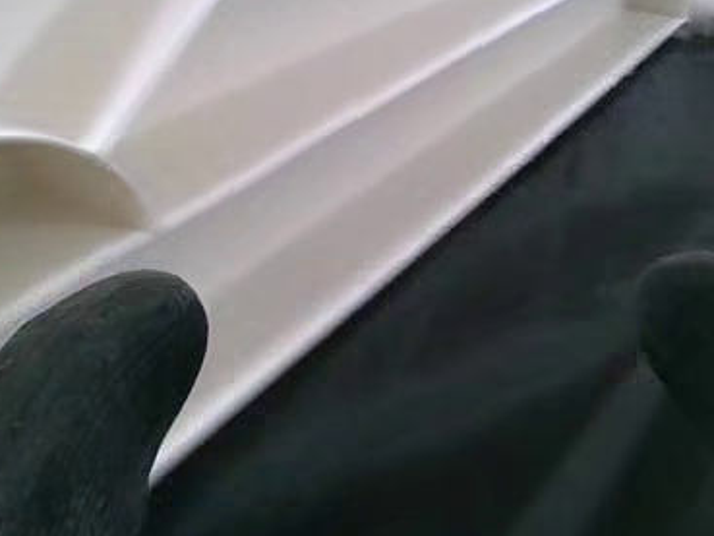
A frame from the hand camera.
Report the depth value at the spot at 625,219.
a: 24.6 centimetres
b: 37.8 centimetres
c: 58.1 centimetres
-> a: 24.6 centimetres
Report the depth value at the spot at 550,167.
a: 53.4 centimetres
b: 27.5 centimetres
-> b: 27.5 centimetres
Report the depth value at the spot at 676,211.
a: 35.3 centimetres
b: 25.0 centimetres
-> b: 25.0 centimetres
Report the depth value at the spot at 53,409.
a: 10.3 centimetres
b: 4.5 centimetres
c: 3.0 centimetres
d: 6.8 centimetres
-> d: 6.8 centimetres
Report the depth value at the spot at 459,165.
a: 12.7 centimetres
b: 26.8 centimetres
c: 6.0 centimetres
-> b: 26.8 centimetres
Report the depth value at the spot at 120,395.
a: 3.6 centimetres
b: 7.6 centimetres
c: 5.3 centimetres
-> b: 7.6 centimetres
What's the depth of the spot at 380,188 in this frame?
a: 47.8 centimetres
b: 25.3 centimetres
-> b: 25.3 centimetres
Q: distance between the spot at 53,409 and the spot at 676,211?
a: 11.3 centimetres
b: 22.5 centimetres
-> b: 22.5 centimetres
